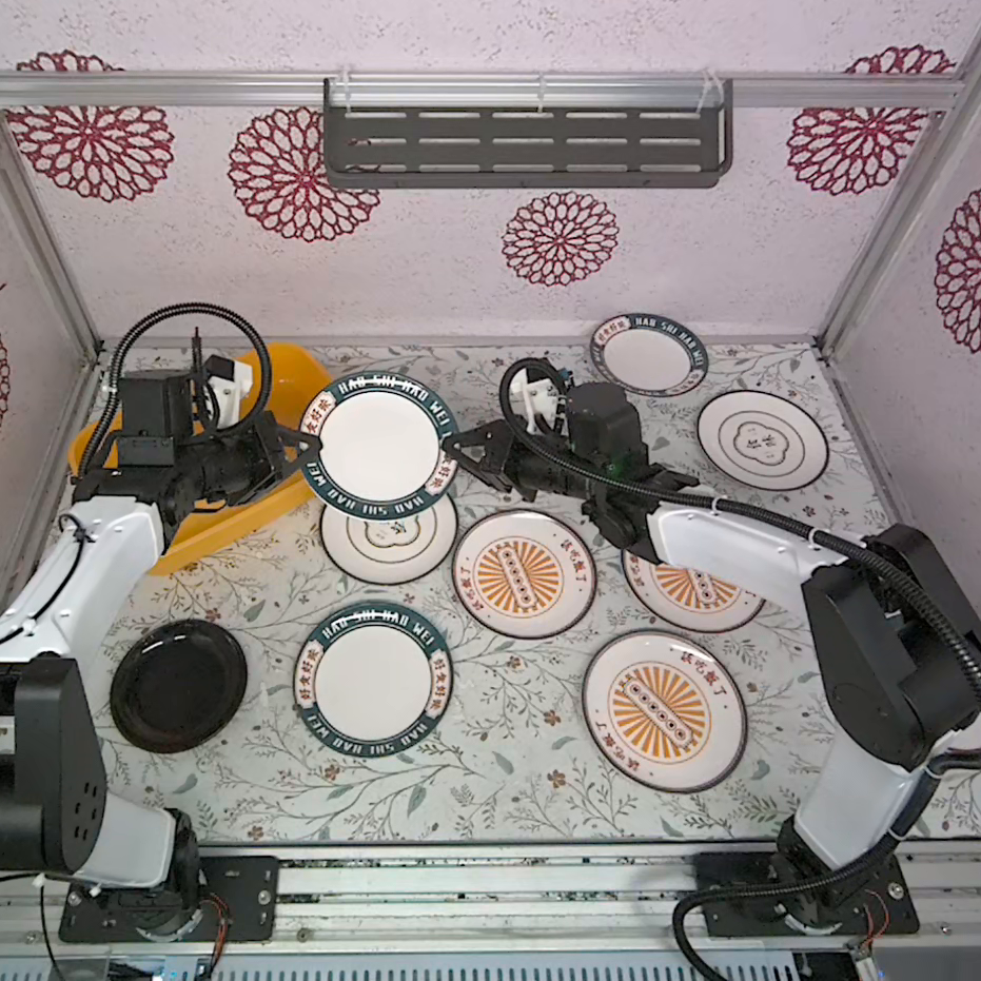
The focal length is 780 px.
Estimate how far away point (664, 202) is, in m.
1.113
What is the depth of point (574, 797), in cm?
81.9
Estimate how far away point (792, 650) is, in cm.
92.0
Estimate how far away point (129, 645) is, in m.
0.917
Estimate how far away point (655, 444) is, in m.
1.124
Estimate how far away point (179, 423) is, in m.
0.703
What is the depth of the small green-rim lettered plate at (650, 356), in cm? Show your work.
Opposite edges: (595, 328), (706, 384)
Physical size ~ 18.9 cm
Size in the image = sqrt((706 - 595)**2 + (384 - 328)**2) = 124 px
Distance = focal length * physical size / size in the image = 780 * 18.9 / 124 = 118.9 cm
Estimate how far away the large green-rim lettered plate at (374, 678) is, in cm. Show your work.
Opposite edges: (318, 734), (430, 621)
Physical size ~ 17.5 cm
Size in the image = sqrt((430 - 318)**2 + (734 - 621)**2) = 159 px
Distance = focal length * physical size / size in the image = 780 * 17.5 / 159 = 85.8 cm
